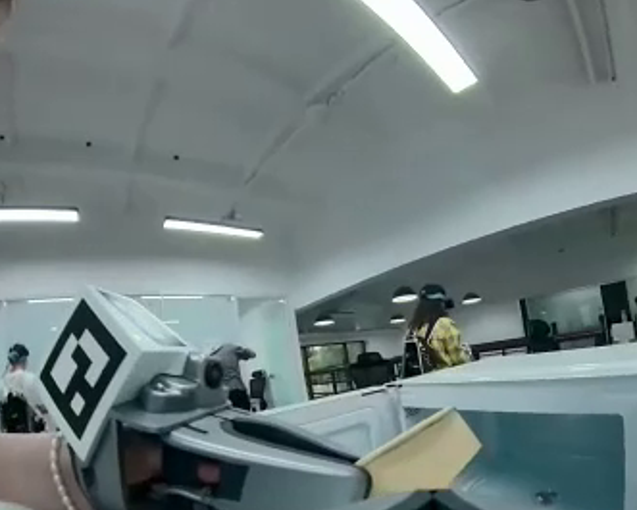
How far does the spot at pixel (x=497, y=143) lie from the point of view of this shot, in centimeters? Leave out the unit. 273.4
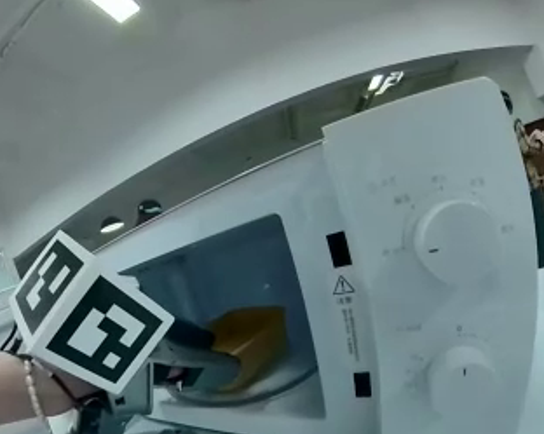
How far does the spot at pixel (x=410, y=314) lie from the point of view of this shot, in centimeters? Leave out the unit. 14.0
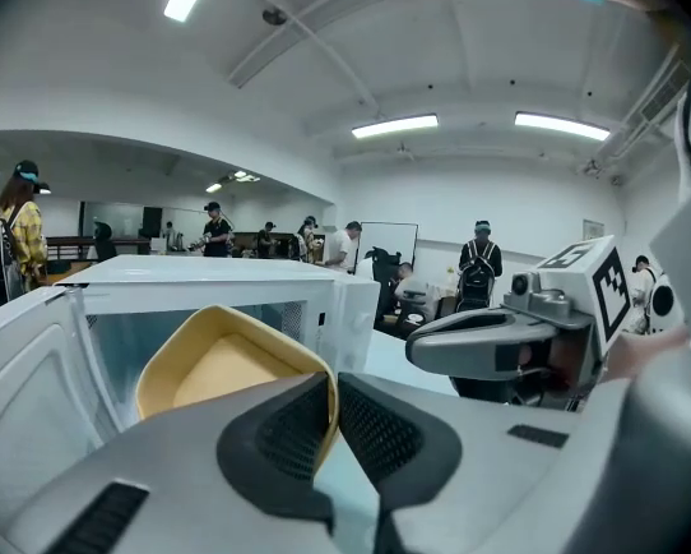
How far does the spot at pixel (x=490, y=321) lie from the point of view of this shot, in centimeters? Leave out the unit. 14.7
